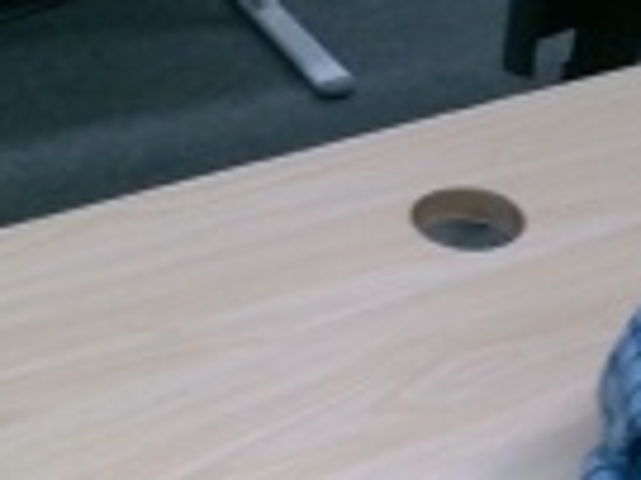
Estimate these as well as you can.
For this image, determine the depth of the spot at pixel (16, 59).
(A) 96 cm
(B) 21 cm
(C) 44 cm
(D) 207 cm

(D)

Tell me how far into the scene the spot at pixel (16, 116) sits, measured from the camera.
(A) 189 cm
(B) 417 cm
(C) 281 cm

(A)

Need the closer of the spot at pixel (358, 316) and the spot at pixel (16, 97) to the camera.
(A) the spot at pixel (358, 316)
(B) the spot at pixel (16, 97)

(A)

